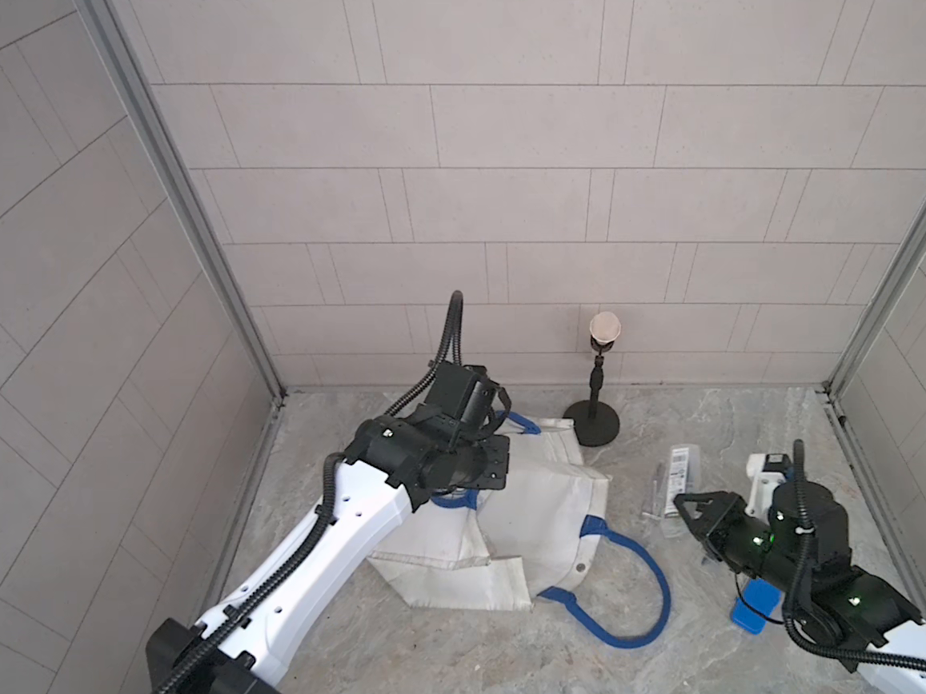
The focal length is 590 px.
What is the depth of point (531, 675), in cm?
85.4
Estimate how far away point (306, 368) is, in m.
1.216
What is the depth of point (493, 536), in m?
0.965
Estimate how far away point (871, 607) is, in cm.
54.2
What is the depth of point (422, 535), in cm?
81.5
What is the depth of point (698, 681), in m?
0.851
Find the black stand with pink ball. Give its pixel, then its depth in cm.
(604, 328), 94.8 cm
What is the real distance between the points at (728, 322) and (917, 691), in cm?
79.5
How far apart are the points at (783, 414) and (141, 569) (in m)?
1.145
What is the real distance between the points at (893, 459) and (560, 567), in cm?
64.4
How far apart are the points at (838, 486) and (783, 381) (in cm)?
27.9
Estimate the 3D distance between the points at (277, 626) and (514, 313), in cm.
80.9
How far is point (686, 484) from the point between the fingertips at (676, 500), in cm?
2.5
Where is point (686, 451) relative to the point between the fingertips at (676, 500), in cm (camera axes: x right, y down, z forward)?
2.1, -6.4, 3.3
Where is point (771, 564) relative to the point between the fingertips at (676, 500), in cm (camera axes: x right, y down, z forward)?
6.6, 5.1, -14.4
